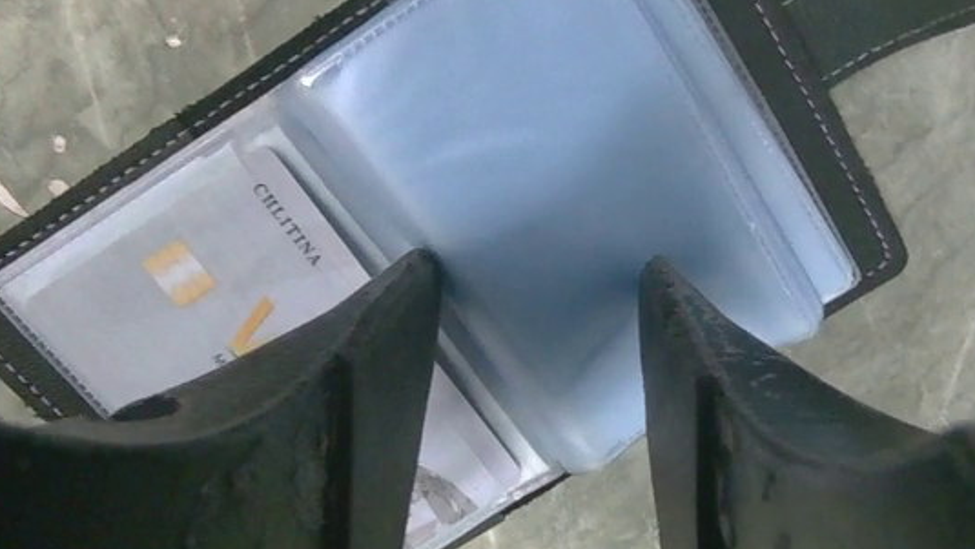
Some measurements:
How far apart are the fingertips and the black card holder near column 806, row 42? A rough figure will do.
66 mm
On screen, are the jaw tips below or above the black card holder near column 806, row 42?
below
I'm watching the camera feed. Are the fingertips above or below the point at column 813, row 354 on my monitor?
above
